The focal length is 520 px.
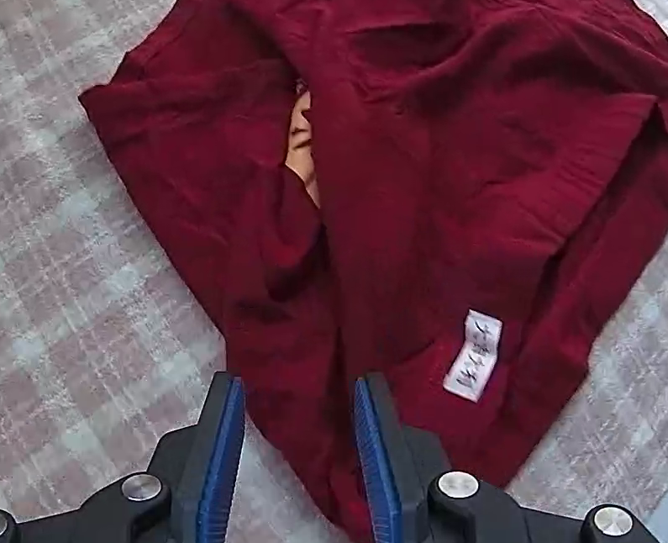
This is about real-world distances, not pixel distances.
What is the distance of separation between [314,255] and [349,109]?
6.6 centimetres

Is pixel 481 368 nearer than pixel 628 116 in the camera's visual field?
Yes

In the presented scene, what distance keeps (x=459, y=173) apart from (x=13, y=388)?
8.36 inches

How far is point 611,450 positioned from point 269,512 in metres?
0.15

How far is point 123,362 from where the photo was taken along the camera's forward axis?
0.19m

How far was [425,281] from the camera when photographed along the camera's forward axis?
8.07 inches

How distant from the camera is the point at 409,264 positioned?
20.1 cm

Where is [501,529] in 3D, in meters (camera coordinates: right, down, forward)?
(0.026, 0.039, 0.069)

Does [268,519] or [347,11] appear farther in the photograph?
[347,11]

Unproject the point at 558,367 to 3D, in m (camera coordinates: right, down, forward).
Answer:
(0.095, 0.041, 0.201)

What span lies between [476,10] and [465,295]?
0.17 metres

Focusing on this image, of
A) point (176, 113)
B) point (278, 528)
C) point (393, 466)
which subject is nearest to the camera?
point (393, 466)

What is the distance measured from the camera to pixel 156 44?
224 millimetres

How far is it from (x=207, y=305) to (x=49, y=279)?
0.07 meters

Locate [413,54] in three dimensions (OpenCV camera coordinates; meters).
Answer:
(0.041, -0.107, 0.239)

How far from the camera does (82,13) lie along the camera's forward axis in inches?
9.43

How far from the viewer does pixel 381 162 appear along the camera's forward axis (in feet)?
0.69

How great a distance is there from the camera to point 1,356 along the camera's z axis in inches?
7.04

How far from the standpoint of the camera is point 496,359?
0.652 ft

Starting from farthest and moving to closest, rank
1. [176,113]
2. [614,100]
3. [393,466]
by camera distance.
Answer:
1. [614,100]
2. [176,113]
3. [393,466]

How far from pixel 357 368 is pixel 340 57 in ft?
0.46

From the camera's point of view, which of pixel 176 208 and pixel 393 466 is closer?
pixel 393 466

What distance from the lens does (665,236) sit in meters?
0.24
